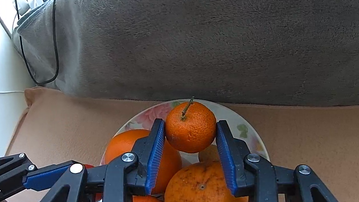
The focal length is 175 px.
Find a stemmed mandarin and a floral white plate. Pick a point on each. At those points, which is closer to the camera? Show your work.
Stemmed mandarin: at (191, 128), depth ≈ 10.5 cm
Floral white plate: at (247, 125), depth ≈ 15.5 cm
Depths: 10.5 < 15.5
Closer: stemmed mandarin
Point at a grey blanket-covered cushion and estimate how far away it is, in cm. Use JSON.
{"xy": [230, 14], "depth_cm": 10.8}
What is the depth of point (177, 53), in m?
0.145
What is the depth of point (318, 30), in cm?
9.3
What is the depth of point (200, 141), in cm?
10.6
